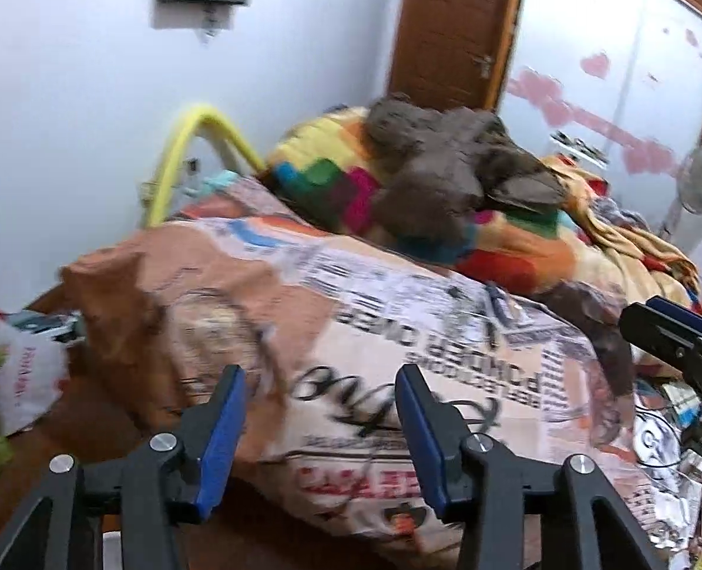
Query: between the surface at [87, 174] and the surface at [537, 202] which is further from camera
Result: the surface at [87, 174]
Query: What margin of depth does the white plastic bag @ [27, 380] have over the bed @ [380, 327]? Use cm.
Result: approximately 9.3 centimetres
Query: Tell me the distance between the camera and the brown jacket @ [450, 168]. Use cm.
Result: approximately 63.2 centimetres
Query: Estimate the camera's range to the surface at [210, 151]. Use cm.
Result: approximately 141.0 centimetres
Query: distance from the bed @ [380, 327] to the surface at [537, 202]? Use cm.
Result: approximately 47.5 centimetres
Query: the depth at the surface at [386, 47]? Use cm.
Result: approximately 252.1 centimetres
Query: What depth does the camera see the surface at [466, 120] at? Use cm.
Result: approximately 75.0 centimetres
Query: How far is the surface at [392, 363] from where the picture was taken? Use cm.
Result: approximately 46.6 centimetres
